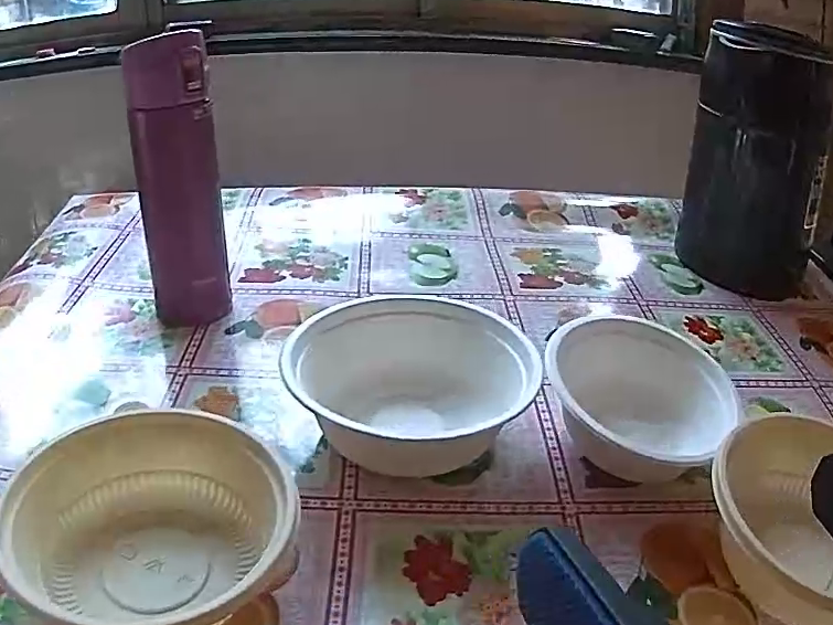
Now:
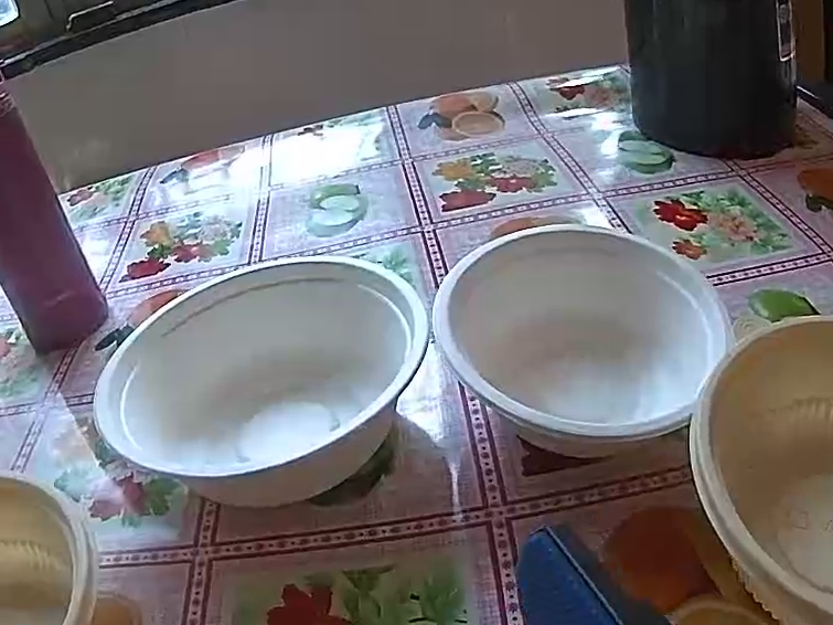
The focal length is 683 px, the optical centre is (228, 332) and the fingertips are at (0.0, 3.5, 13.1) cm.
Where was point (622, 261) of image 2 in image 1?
[672, 352]
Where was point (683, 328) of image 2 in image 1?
[707, 408]
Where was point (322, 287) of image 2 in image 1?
[450, 324]
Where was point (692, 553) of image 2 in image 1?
[699, 556]
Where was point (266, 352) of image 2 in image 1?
[403, 363]
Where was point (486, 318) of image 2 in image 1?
[576, 371]
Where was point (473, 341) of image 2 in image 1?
[565, 385]
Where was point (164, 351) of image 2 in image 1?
[324, 344]
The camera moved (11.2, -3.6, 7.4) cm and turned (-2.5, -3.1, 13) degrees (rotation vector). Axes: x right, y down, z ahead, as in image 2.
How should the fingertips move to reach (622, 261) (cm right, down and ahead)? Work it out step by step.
In image 1: (672, 352)
Lens distortion: too large to triangulate
Depth by eye ~ 28.6 cm
Right of the camera ~ 18.9 cm
Down from the camera ~ -3.4 cm
From the fingertips = (right, down, depth) - fingertips = (18.9, -3.4, 28.6) - (0.0, 3.5, 13.1) = (18.9, -6.9, 15.5) cm
Between the fingers? no
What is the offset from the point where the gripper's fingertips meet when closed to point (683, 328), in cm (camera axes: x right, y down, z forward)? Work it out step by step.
In image 1: (707, 408)
Lens distortion: too large to triangulate
Depth by eye ~ 25.4 cm
Right of the camera ~ 20.2 cm
Down from the camera ~ -0.2 cm
From the fingertips = (right, down, depth) - fingertips = (20.2, -0.2, 25.4) - (0.0, 3.5, 13.1) = (20.2, -3.7, 12.3) cm
Between the fingers? no
